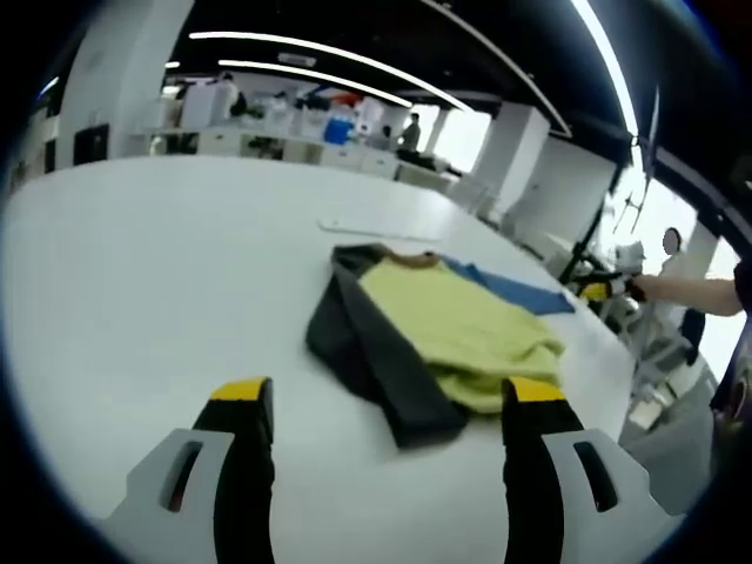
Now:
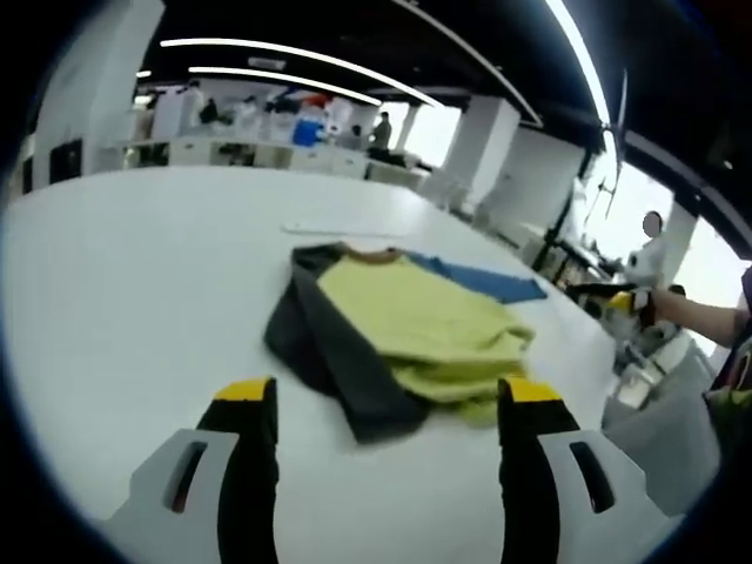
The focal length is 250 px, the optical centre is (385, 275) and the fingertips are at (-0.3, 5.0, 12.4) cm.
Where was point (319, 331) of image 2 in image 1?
[364, 335]
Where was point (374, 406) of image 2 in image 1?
[423, 415]
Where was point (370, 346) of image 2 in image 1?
[416, 353]
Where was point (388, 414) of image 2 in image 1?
[434, 422]
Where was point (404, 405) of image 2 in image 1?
[449, 415]
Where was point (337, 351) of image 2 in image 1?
[383, 357]
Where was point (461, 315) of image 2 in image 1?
[497, 325]
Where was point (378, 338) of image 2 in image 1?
[422, 345]
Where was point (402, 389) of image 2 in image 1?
[448, 398]
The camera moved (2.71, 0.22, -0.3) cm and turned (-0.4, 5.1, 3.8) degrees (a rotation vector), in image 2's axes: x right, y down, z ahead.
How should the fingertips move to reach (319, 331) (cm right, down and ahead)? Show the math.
Match in image 1: (364, 335)
Lens distortion: too large to triangulate
Depth by eye ≈ 22.5 cm
Right of the camera ≈ -6.3 cm
Down from the camera ≈ 5.3 cm
Offset = (right, down, depth) − fingertips = (-6.3, 5.3, 22.5) − (-0.3, 5.0, 12.4) = (-6.0, 0.3, 10.1) cm
Would closing now pinch that exact spot? no
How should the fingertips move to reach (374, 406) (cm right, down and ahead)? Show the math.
Match in image 1: (423, 415)
Lens distortion: too large to triangulate
Depth by eye ≈ 17.3 cm
Right of the camera ≈ -0.9 cm
Down from the camera ≈ 10.1 cm
Offset = (right, down, depth) − fingertips = (-0.9, 10.1, 17.3) − (-0.3, 5.0, 12.4) = (-0.6, 5.1, 4.9) cm
Would closing now pinch that exact spot? no
